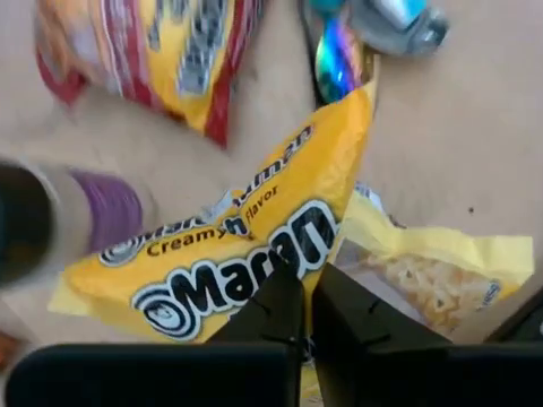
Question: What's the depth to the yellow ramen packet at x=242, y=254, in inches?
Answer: 4.0 in

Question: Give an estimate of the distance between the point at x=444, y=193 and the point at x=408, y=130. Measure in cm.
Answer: 4.2 cm

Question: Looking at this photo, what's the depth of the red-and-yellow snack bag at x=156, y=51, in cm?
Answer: 19.7 cm

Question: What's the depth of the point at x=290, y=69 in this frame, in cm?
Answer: 21.5 cm

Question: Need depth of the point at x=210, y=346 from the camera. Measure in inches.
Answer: 1.4 in

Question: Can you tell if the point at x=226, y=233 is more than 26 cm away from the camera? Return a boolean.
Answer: False

